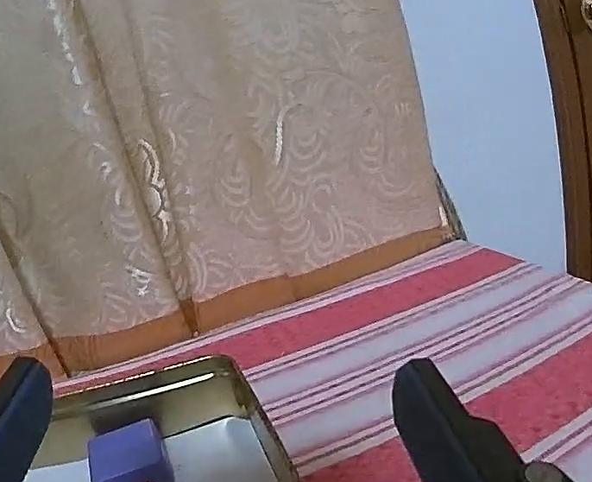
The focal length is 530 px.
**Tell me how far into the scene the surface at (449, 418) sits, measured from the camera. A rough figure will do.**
About 4 in

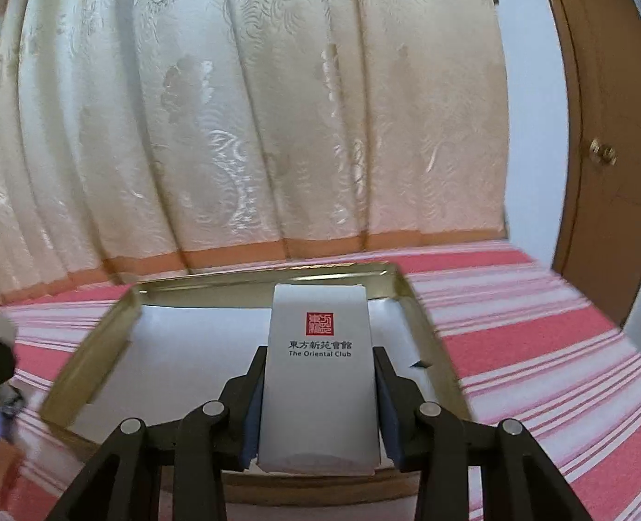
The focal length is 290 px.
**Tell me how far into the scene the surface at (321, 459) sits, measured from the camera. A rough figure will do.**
About 3 in

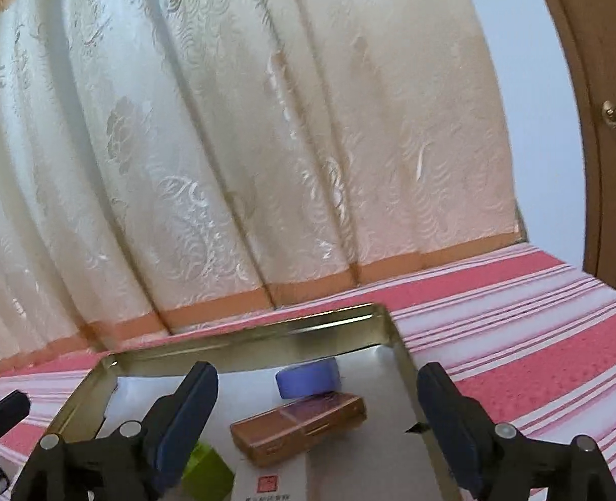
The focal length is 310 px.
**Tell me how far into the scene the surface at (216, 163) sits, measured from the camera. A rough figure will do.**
About 13 in

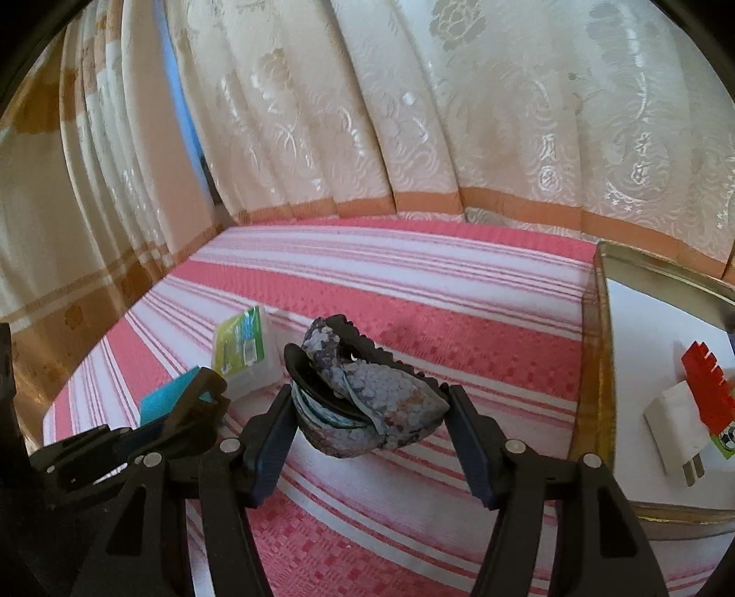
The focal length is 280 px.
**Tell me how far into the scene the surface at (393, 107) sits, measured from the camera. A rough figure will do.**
About 10 in

